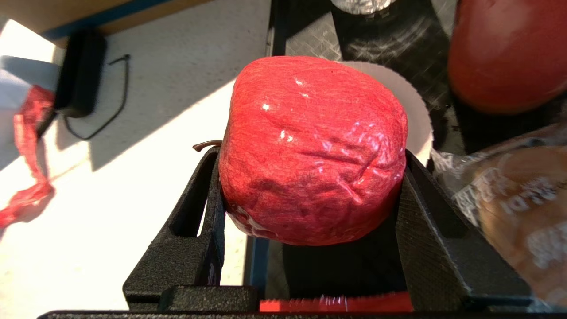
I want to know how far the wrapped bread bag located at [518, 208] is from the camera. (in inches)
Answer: 5.1
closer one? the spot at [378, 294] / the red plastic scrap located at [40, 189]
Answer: spot at [378, 294]
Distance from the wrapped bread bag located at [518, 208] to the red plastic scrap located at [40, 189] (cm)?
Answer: 39.7
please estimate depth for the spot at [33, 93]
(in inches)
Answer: 12.8
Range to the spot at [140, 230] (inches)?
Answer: 9.8
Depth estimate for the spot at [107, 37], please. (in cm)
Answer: 34.1
